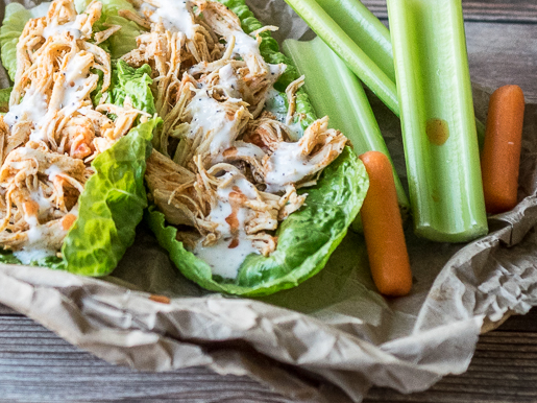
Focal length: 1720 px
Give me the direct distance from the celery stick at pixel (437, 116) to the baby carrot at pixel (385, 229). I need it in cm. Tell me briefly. That's roughly 5.2 cm.
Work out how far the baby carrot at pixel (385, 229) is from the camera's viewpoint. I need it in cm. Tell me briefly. 52.9 cm from the camera.
